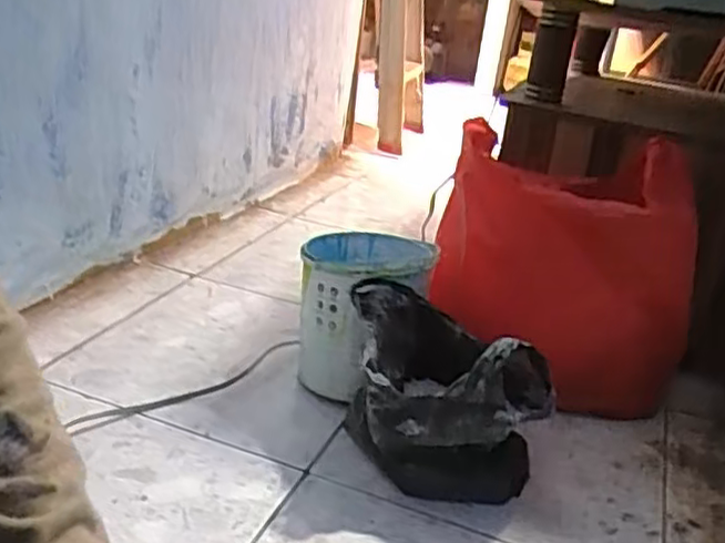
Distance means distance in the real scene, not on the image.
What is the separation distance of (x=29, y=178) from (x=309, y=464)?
63.5 cm

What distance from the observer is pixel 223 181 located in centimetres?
172.3

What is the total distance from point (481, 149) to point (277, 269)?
20.98 inches

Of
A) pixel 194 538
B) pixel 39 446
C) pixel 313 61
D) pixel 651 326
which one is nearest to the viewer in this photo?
pixel 39 446

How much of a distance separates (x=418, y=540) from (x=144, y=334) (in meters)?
0.565

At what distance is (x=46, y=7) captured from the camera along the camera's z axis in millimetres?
1115

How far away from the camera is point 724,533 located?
2.945ft

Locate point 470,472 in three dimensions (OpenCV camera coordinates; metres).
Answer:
(0.121, 0.225, 0.857)

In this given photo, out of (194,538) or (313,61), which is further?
(313,61)

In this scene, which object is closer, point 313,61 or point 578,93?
point 578,93

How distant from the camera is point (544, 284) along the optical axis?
1.061 meters

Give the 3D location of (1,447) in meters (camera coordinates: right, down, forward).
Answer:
(-0.131, 0.064, 0.279)

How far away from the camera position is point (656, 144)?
3.388 feet

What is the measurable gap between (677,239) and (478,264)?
0.869 feet

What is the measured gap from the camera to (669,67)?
1770 mm

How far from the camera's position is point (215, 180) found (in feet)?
5.568

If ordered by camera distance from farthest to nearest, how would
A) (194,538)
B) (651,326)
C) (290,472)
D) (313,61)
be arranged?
(313,61) > (651,326) > (290,472) > (194,538)

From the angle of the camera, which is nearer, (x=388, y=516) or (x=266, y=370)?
(x=388, y=516)

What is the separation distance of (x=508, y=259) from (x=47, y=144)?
721mm

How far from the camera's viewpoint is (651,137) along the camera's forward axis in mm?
1014

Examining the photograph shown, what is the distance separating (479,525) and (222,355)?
0.483m

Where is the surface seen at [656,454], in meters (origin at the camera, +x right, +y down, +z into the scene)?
(0.391, 0.244, 1.021)

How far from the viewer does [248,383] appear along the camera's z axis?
1.068m
